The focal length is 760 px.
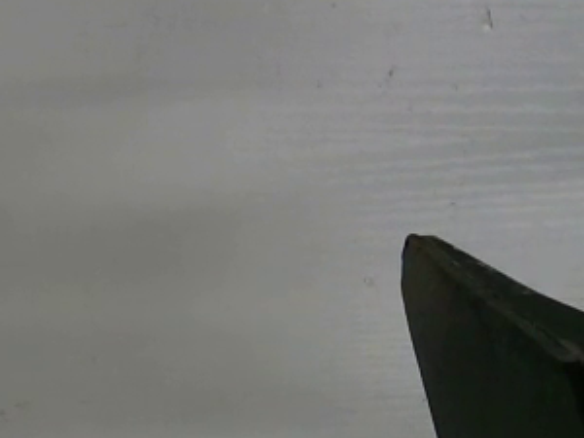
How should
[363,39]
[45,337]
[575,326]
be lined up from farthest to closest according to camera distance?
[45,337] → [363,39] → [575,326]

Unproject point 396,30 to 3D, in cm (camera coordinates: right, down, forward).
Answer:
(3.2, -5.9, 23.8)

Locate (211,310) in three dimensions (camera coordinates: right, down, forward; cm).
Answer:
(-2.8, 3.1, 25.9)

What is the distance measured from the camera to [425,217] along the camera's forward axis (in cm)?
25.4

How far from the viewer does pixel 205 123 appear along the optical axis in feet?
0.798

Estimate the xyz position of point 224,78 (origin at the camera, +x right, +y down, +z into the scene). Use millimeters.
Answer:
(-22, -45, 240)

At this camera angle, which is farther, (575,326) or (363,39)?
(363,39)

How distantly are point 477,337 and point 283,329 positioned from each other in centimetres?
15.1

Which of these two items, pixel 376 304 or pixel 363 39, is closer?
pixel 363 39

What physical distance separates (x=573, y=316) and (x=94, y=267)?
0.181m

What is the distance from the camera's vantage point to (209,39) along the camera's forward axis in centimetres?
23.7

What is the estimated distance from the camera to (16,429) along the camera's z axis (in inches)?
10.54

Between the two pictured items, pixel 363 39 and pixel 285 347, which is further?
pixel 285 347

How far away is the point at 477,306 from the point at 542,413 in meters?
0.022

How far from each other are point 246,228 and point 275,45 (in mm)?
60

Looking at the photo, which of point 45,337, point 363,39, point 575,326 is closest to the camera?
point 575,326

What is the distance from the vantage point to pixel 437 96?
244 millimetres

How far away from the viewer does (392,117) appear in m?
0.245

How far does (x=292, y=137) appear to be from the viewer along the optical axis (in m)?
0.246

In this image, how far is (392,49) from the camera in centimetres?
24.0

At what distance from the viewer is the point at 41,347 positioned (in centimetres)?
26.0

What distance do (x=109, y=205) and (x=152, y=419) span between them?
7.8cm

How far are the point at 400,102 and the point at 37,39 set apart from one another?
0.385 feet
